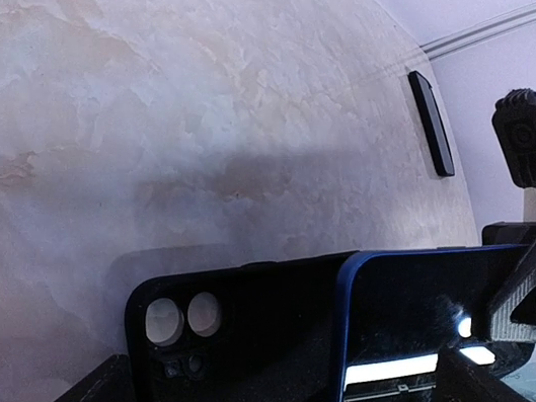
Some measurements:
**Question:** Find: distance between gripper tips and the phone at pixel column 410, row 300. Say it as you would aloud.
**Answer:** five centimetres

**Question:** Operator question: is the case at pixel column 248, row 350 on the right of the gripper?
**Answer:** nope

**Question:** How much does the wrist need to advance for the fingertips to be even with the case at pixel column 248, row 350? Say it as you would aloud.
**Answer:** three centimetres

